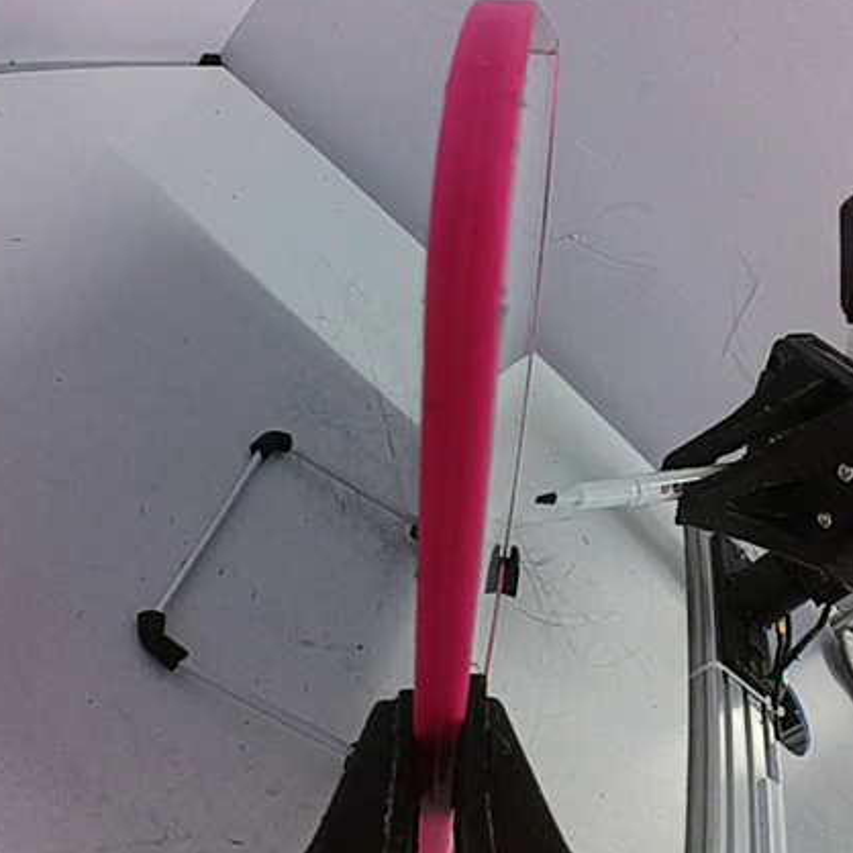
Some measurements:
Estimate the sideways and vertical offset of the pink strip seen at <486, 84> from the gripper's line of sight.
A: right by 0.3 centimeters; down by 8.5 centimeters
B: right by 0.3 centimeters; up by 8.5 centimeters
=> B
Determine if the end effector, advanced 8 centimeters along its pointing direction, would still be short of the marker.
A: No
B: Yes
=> B
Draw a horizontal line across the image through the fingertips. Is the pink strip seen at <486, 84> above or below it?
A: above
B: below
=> A
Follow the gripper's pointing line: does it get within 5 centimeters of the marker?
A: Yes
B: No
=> B
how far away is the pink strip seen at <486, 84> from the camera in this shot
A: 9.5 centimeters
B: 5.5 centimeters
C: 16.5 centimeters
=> B
